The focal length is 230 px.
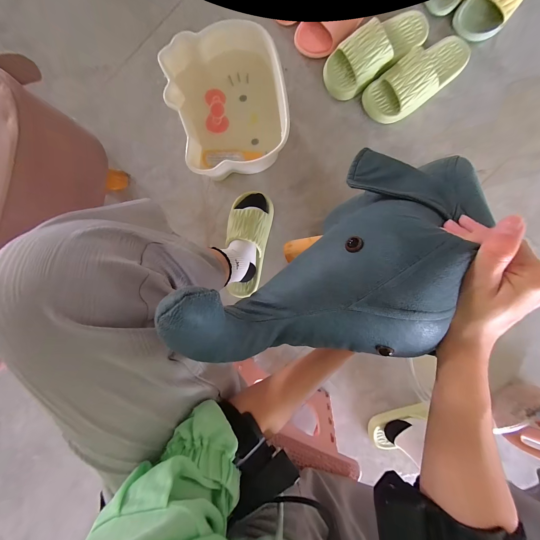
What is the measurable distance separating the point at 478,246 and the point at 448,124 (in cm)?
57.1

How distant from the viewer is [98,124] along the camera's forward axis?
552 mm

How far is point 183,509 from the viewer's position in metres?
0.160

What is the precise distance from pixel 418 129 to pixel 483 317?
1.844ft

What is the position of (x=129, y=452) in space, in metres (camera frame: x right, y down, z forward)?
(-0.123, 0.160, 0.203)

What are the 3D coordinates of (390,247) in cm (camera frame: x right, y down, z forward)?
(8.9, -1.6, 17.0)

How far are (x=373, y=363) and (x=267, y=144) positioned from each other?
1.953 ft

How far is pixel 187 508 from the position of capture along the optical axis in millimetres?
161

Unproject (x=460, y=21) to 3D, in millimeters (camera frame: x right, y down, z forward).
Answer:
(425, -554, 516)

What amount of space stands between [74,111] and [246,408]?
753 millimetres

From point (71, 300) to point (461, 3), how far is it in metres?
0.887

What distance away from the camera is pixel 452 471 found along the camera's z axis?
0.184m

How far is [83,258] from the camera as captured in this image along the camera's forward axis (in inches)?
6.01

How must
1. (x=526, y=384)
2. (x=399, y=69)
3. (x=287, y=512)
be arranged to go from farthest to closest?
(x=526, y=384) → (x=399, y=69) → (x=287, y=512)

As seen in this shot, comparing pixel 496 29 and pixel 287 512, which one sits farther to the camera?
pixel 496 29

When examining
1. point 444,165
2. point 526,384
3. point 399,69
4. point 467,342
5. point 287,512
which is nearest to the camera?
point 467,342

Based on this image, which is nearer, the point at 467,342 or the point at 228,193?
the point at 467,342

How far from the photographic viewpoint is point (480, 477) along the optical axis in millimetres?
174

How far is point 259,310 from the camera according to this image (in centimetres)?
19.3

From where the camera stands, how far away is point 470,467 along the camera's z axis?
0.177 meters

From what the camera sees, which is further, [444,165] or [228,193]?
[228,193]

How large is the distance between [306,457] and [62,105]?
0.920 metres

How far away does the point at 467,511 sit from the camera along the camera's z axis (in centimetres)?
17.4
